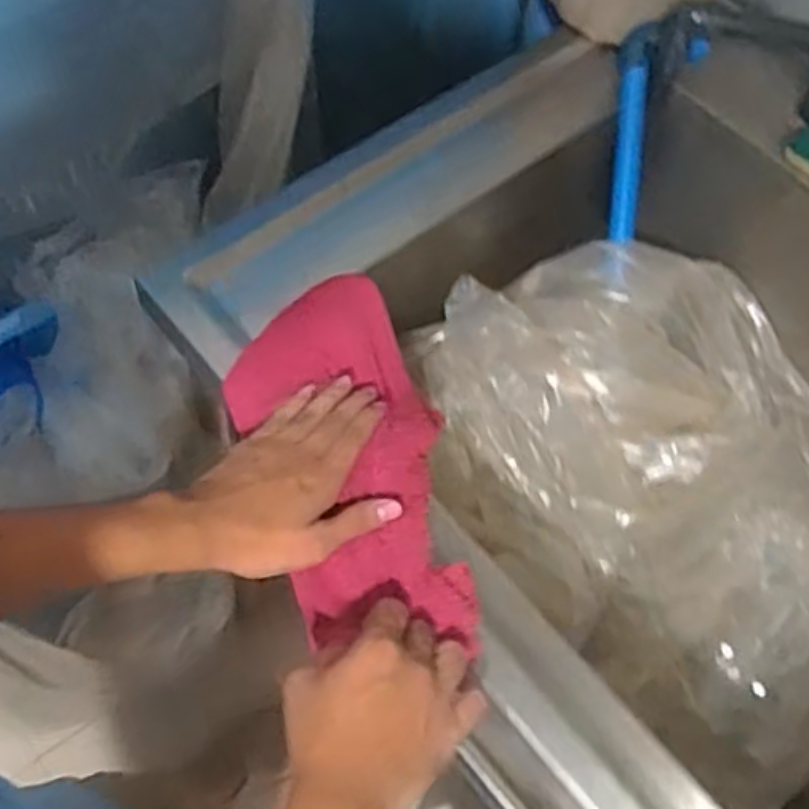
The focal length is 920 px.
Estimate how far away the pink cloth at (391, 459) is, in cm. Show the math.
Edge pixels: (333, 276), (471, 655)
Physical size ≈ 27.5 cm
Size in the image = √((471 - 333)² + (655 - 276)²) = 403 px
Distance from the camera = focal length × physical size / size in the image = 920 × 27.5 / 403 = 62.8 cm
